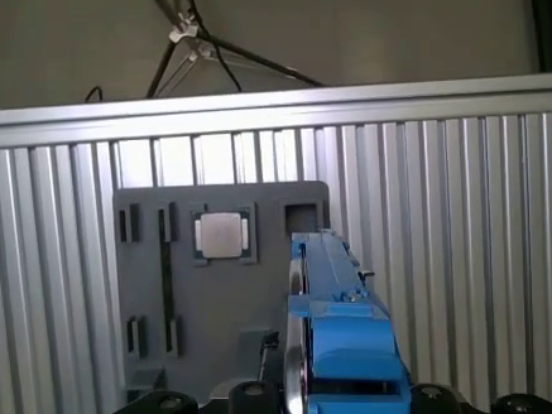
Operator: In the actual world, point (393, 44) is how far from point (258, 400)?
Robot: about 1290 millimeters
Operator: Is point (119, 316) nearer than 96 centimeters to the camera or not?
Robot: yes
